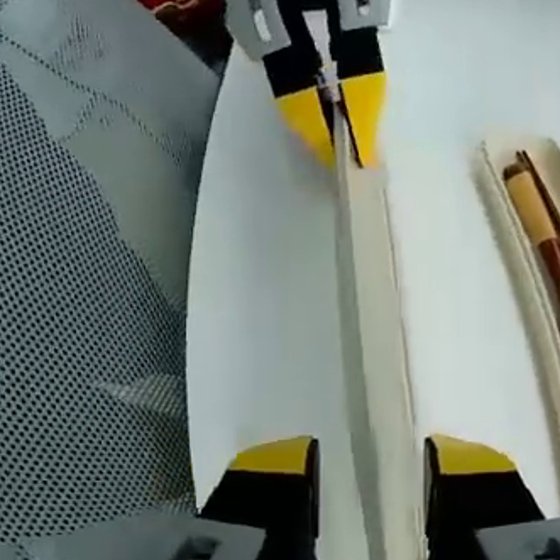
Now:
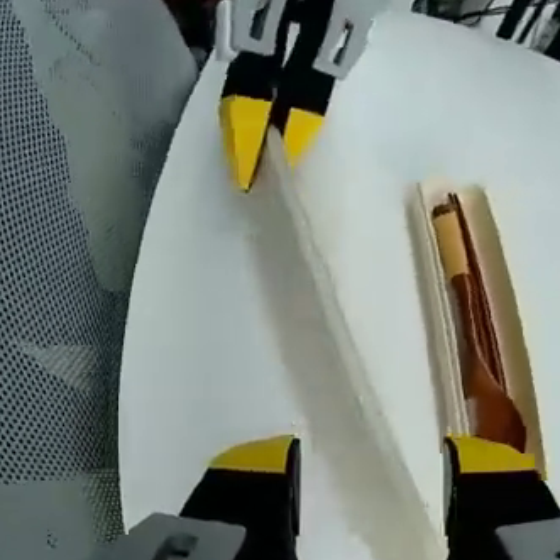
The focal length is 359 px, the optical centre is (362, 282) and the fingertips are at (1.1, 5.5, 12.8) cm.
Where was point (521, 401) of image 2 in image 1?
out of view
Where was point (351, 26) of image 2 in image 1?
out of view
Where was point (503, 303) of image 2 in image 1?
out of view
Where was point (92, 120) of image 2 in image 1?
[123, 159]
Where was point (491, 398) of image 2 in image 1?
out of view
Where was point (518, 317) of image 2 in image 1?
out of view
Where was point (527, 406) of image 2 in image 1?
out of view
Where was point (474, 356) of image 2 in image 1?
out of view
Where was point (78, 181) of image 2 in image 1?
[122, 216]
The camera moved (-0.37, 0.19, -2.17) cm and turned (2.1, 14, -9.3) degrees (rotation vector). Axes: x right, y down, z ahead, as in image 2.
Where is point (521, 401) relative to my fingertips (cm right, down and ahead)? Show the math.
Match in image 1: out of view, so can't triangulate
Estimated depth ≈ 18.2 cm
Right of the camera ≈ 9.1 cm
Down from the camera ≈ 6.8 cm
Offset = (right, down, depth) - fingertips = (9.1, 6.8, 18.2) - (1.1, 5.5, 12.8) = (8.0, 1.3, 5.4) cm
Between the fingers? no
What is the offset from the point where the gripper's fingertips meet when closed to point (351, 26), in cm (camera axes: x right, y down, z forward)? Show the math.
Match in image 1: out of view, so can't triangulate
Estimated depth ≈ 15.3 cm
Right of the camera ≈ -0.6 cm
Down from the camera ≈ -13.4 cm
Offset = (right, down, depth) - fingertips = (-0.6, -13.4, 15.3) - (1.1, 5.5, 12.8) = (-1.7, -18.9, 2.5) cm
Between the fingers? no
